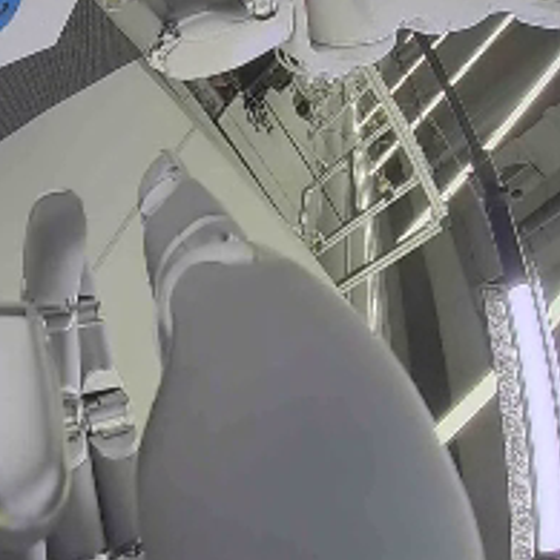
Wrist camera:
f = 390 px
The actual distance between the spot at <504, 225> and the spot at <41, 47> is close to seventy-four centimetres.
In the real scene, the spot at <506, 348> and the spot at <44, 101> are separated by seventy-six centimetres, point to point.
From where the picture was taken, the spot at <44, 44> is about thirty-two centimetres away.
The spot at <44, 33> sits thirty centimetres from the camera.
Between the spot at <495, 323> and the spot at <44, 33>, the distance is seventy-two centimetres.
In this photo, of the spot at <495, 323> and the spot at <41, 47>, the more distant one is the spot at <495, 323>.
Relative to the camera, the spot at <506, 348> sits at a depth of sixty centimetres.
